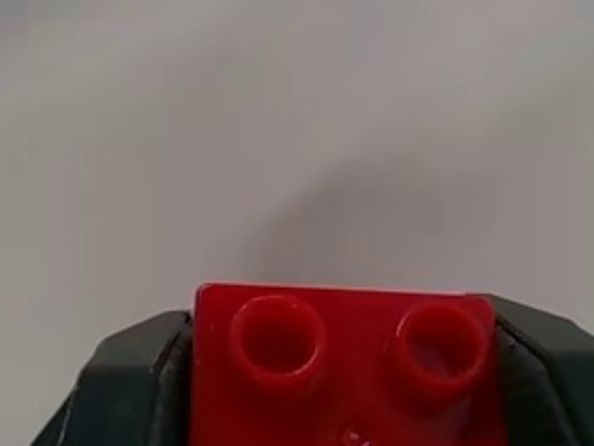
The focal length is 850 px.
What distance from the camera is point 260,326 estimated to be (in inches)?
3.24

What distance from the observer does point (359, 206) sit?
131 mm

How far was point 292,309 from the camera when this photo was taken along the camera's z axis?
0.269 feet

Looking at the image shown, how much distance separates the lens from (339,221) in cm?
12.9

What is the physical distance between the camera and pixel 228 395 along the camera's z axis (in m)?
0.080

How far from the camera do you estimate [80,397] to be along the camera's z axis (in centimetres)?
7.0

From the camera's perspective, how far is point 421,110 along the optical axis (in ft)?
0.454

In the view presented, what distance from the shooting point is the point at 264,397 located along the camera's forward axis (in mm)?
81

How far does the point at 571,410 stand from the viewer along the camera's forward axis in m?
0.070
